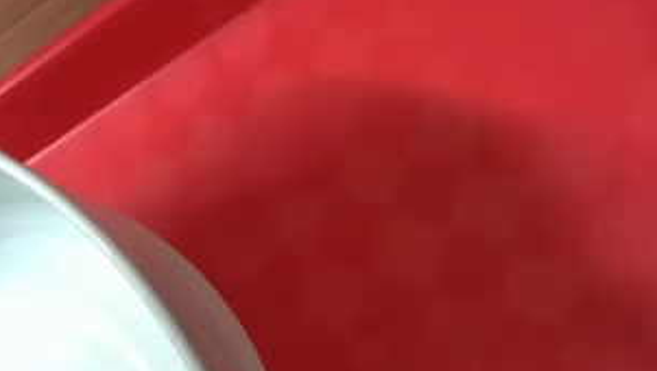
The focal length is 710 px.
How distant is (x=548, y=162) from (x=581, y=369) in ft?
0.12

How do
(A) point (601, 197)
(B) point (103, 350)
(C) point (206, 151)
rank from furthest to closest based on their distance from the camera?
1. (C) point (206, 151)
2. (A) point (601, 197)
3. (B) point (103, 350)

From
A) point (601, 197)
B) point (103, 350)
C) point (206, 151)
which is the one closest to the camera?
point (103, 350)

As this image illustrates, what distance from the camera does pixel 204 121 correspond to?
162mm

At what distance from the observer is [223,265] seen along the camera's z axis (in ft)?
0.50

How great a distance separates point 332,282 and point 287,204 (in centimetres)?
2.0

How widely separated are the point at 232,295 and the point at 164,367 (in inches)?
1.68

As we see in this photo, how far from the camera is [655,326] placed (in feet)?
0.41

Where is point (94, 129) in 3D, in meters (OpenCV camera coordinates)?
(-0.058, -0.014, 0.171)

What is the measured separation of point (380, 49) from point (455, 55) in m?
0.02

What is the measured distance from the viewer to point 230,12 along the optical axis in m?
0.16

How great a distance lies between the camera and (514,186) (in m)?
0.14

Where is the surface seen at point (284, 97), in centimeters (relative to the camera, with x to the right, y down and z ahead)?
(-1.0, -1.9, 15.7)

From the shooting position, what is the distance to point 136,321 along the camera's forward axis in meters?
0.11

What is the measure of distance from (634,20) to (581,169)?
0.098 feet

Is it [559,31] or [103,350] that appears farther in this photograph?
[559,31]

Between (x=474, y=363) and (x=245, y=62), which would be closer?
(x=474, y=363)

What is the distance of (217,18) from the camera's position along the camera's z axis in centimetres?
16.4

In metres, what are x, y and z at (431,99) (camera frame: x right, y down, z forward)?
(0.020, -0.017, 0.146)

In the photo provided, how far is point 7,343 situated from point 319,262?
6.2 centimetres

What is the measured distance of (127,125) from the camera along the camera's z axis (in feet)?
0.55

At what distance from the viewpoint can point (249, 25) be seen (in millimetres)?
163

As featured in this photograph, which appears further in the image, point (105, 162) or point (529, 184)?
point (105, 162)
